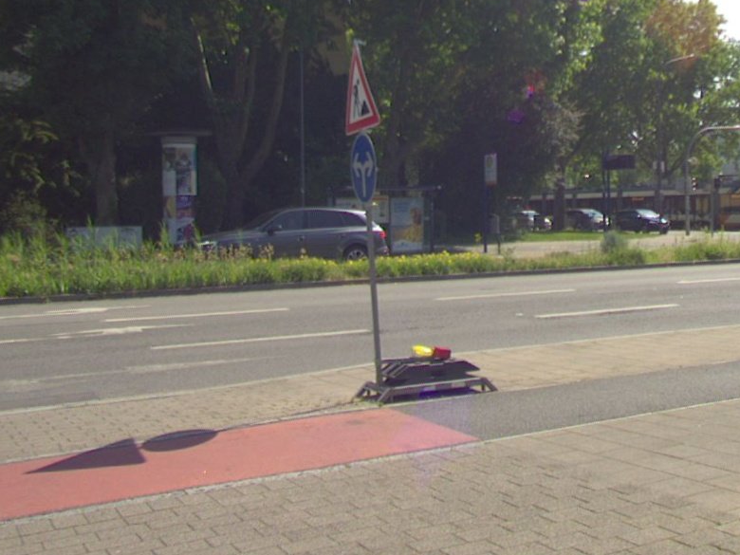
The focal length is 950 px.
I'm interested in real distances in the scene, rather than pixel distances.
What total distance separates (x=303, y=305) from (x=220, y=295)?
2214 millimetres

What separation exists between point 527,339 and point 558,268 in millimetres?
11243

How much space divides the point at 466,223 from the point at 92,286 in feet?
88.3

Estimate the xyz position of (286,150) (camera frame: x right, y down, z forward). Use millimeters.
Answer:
(-3824, -5711, 43967)

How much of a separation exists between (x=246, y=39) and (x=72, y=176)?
28.4 ft

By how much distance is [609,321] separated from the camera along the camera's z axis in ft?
44.4

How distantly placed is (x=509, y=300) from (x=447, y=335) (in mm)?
4120

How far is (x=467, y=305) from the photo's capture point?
15.9 m

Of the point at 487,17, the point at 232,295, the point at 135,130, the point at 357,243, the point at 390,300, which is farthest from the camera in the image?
the point at 487,17

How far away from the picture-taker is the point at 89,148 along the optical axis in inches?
1344

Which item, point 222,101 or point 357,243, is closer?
point 357,243

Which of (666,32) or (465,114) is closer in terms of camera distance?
(465,114)

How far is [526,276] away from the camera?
20920 mm

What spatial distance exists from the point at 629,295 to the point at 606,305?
1633 mm

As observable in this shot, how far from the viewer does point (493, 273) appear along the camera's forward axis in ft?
70.7

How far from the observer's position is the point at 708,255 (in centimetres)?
2477

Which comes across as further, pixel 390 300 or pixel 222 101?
pixel 222 101

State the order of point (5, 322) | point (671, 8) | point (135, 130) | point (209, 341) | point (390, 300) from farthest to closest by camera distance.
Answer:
point (671, 8) > point (135, 130) > point (390, 300) > point (5, 322) > point (209, 341)

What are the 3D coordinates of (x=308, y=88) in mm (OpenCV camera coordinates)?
(-2844, -8703, 44667)

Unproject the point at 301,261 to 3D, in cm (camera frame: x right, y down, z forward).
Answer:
(-140, -34, 2007)

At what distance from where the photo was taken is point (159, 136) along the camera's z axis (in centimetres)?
3459

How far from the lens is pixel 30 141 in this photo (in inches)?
1474

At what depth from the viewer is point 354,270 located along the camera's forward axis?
21.0 meters
